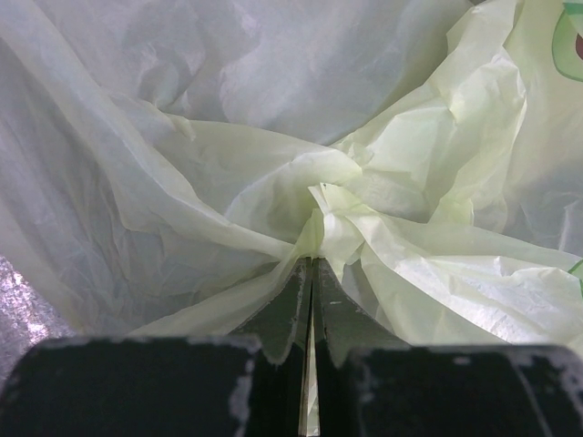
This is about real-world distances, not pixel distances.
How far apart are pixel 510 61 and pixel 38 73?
18.9 cm

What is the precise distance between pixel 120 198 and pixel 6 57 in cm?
5.3

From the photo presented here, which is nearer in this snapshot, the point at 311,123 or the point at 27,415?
the point at 27,415

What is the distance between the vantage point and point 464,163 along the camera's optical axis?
184 millimetres

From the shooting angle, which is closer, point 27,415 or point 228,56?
point 27,415

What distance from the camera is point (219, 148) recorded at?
0.153 metres

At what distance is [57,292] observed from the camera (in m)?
0.142

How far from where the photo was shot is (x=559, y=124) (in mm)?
184

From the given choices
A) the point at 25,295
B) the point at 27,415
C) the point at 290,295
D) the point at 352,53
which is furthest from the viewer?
the point at 352,53

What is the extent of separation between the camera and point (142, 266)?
0.148 meters

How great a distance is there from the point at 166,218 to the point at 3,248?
0.168 ft

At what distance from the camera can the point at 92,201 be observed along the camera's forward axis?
0.142 meters

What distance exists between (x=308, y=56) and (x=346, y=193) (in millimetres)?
60

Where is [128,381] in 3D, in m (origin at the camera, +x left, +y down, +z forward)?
(0.013, 0.013, 0.032)

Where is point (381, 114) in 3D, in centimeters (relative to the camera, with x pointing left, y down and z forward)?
(-4.0, -4.6, 17.3)

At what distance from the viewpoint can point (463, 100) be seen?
17.6 centimetres

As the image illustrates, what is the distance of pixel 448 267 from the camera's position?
160 millimetres
